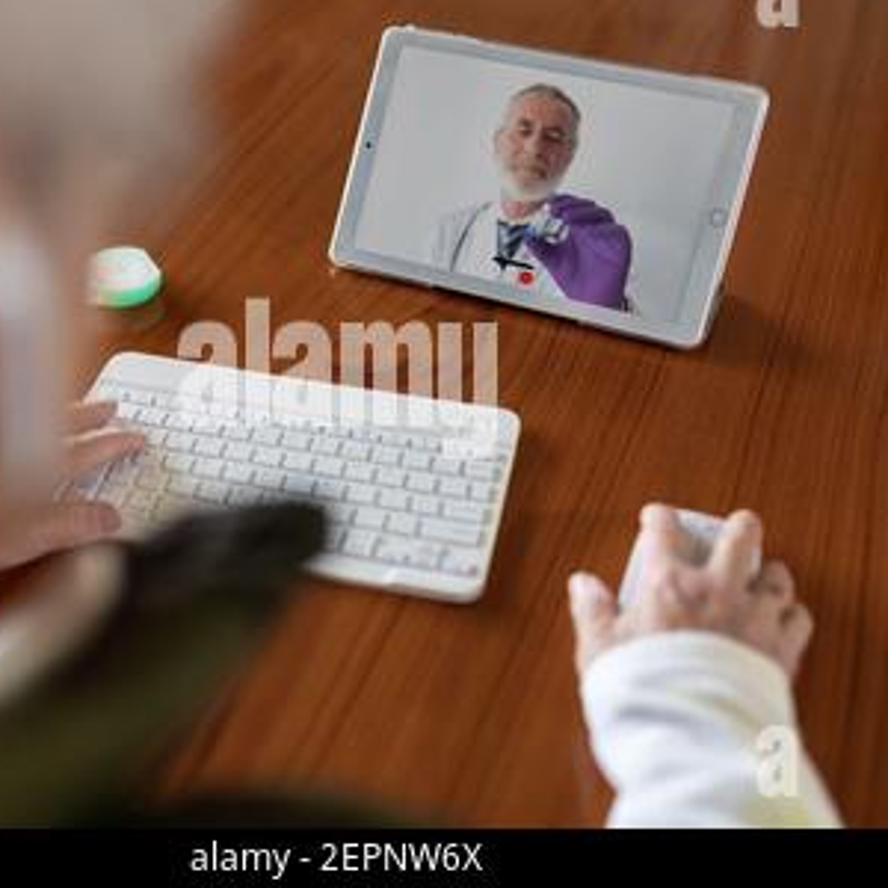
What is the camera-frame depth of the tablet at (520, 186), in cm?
93.0
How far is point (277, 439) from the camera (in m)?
0.828
